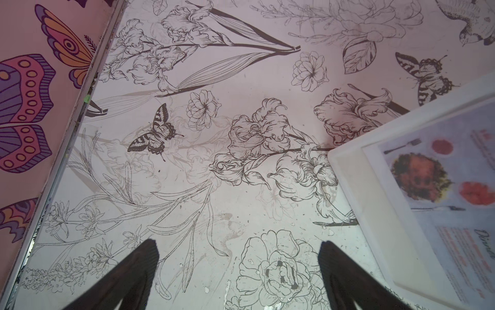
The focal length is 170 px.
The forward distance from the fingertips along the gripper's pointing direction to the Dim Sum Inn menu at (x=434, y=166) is 5.4 centimetres.
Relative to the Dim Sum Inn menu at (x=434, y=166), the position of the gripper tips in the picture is lower.
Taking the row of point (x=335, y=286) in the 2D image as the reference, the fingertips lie above it.
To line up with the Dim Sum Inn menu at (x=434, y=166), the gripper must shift right.
